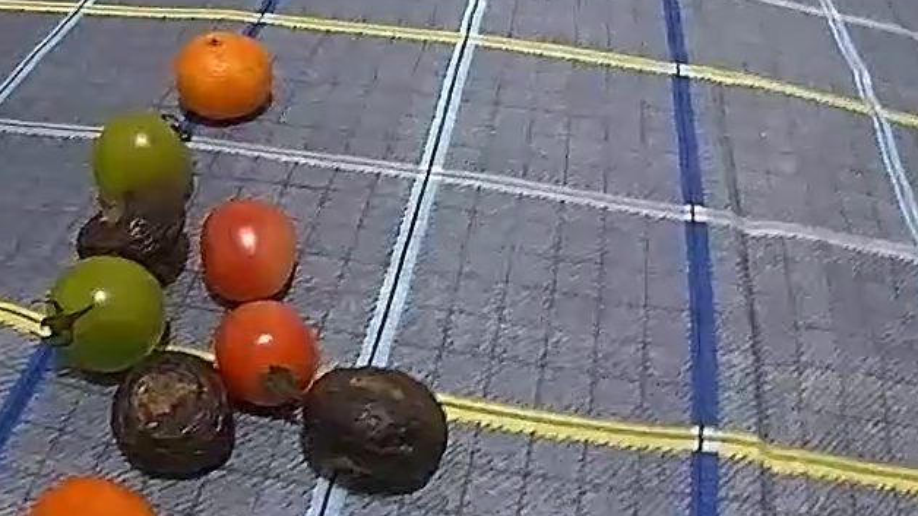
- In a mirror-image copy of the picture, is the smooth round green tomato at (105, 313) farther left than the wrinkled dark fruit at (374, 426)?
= no
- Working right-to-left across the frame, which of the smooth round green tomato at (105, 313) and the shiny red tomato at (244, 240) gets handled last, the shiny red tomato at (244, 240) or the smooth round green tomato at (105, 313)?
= the smooth round green tomato
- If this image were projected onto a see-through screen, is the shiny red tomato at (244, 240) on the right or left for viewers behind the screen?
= right
